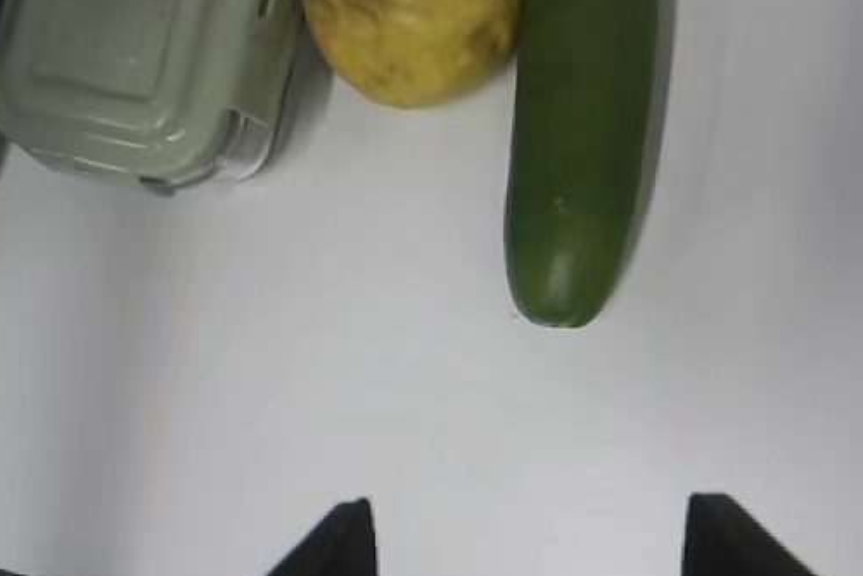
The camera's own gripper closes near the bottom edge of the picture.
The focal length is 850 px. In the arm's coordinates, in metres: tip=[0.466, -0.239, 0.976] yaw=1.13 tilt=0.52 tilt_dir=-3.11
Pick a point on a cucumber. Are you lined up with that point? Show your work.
Cucumber: pixel (578, 149)
Going straight down, the gripper lands at: (651, 464)
Error right in the picture ≈ -0.018 m
Error up in the picture ≈ 0.102 m
Picture right, in the arm's axes = (cos(yaw), sin(yaw)) = (cos(1.13), sin(1.13)) = (0.427, 0.904)
Picture up, in the arm's axes = (-sin(yaw), cos(yaw)) = (-0.904, 0.427)
Move = error right * picture right + error up * picture up = -0.018 * (0.427, 0.904) + 0.102 * (-0.904, 0.427) = (-0.100, 0.027) m
New position = tip + move = (0.466, -0.239) + (-0.100, 0.027) = (0.366, -0.212) m
Distance to move = sqrt((-0.100)^2 + 0.027^2) = 0.104 m
Lined up (within 0.02 m)? 0.104 >= 0.02, so no
